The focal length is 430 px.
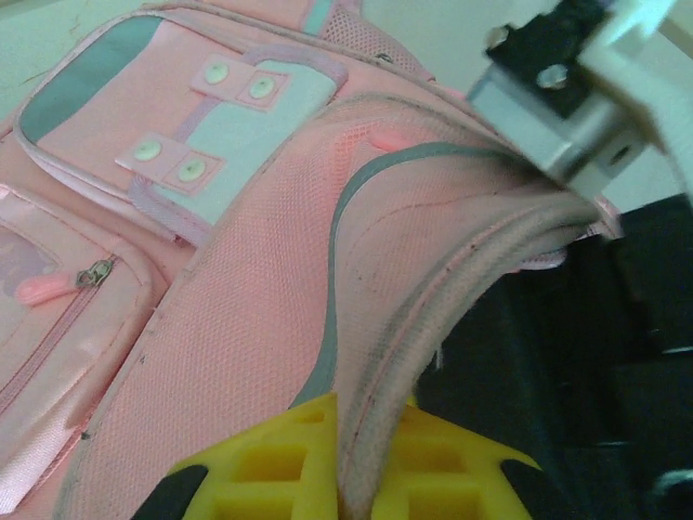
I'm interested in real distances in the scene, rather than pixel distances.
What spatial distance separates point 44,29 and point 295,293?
0.336 metres

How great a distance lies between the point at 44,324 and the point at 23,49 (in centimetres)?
24.3

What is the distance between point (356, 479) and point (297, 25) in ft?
0.911

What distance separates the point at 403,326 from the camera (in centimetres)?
7.4

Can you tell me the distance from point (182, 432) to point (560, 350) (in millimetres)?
135

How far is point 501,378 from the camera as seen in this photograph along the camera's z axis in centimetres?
9.8

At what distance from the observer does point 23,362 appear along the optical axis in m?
0.209

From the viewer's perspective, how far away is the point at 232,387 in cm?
16.1

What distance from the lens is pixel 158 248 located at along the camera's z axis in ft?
0.770

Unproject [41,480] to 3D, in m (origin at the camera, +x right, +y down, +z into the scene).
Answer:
(-0.144, 0.104, 0.199)

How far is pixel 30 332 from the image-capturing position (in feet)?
0.708

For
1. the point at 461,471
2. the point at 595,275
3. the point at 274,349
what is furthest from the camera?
the point at 274,349

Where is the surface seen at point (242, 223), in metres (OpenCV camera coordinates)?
(-0.046, -0.016, 0.187)

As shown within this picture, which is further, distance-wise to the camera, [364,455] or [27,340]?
[27,340]

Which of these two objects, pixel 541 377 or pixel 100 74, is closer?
pixel 541 377

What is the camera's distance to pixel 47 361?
0.686ft

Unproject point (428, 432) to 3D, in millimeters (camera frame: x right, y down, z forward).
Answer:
(14, 30, 73)

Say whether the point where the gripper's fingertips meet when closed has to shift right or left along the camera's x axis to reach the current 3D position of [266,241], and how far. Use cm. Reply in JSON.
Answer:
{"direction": "left", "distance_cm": 3.6}

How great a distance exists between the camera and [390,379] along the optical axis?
6.9cm

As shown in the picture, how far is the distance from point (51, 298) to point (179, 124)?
0.383 ft

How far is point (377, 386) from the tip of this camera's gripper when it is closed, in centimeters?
2.7

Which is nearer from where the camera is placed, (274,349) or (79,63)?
(274,349)

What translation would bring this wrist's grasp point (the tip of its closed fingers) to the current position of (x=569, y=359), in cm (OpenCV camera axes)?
(5.0, -1.2, 0.4)

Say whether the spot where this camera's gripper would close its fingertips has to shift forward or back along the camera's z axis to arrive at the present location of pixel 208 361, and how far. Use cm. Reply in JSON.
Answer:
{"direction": "forward", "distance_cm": 7.3}

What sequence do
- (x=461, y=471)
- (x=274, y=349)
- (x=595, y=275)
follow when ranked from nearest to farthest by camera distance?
(x=461, y=471), (x=595, y=275), (x=274, y=349)

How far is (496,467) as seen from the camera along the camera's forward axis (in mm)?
62
